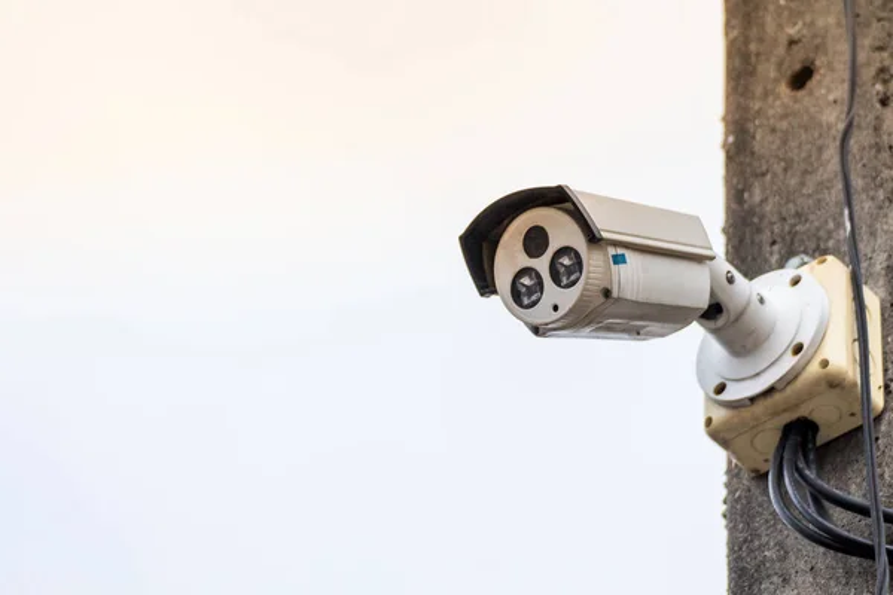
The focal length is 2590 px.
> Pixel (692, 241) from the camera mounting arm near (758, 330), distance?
0.14 meters
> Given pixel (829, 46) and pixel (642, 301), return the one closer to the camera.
Pixel (642, 301)
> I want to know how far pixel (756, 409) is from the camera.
1.82 meters
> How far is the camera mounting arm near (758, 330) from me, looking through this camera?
1.81 meters
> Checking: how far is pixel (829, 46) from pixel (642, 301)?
0.41 meters
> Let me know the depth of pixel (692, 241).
1.70 meters
